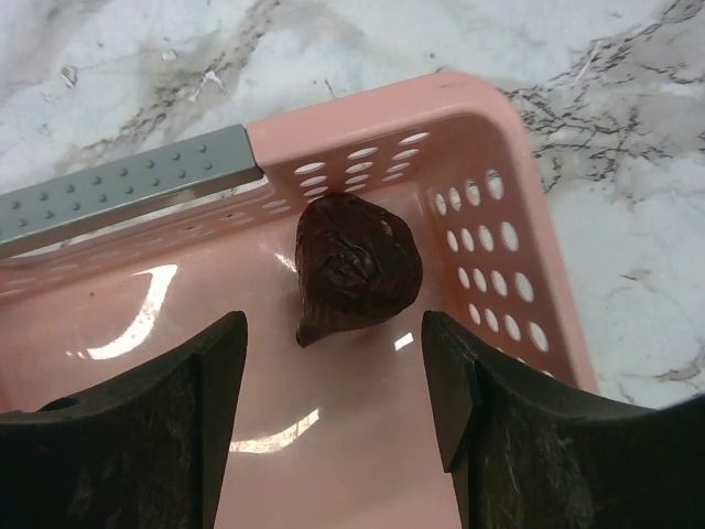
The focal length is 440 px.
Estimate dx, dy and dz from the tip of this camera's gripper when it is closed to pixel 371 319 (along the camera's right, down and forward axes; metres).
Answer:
(0.013, 0.000, 0.001)

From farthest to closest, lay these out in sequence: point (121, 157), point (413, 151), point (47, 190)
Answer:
1. point (121, 157)
2. point (413, 151)
3. point (47, 190)

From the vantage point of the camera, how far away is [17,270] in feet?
0.464

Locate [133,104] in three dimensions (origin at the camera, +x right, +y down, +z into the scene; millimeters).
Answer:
(-92, -68, 179)

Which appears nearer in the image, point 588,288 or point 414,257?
point 414,257

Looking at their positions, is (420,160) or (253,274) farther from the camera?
(253,274)

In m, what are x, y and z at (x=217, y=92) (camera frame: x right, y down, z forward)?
(-0.058, -0.073, 0.181)

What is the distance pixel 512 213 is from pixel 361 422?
0.380 ft

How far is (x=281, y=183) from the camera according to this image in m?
0.123

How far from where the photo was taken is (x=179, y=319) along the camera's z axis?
0.593 ft

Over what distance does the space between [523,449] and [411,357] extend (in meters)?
0.122

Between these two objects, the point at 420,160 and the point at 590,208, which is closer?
the point at 420,160

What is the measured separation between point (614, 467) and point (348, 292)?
10.0cm

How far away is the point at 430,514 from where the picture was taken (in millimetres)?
190

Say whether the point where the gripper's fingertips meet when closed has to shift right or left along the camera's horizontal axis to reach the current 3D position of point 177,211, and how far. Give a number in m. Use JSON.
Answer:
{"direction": "left", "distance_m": 0.050}

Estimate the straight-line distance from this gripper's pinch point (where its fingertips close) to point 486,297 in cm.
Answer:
5.3

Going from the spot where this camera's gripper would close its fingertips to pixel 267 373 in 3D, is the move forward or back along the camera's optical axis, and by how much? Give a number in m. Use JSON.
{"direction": "forward", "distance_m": 0.035}

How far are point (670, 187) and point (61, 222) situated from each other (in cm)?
23.3

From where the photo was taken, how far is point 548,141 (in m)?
0.191

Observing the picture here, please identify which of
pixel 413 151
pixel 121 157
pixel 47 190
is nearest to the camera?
pixel 47 190

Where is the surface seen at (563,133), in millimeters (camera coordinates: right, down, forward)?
(93, -59, 191)

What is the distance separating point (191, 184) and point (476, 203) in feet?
0.276

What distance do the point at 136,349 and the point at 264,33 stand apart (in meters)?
0.143

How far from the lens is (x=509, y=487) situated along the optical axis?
7.1cm

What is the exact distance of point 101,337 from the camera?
0.588 ft

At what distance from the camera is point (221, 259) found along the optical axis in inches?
7.10

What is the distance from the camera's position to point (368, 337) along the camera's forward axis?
0.608ft
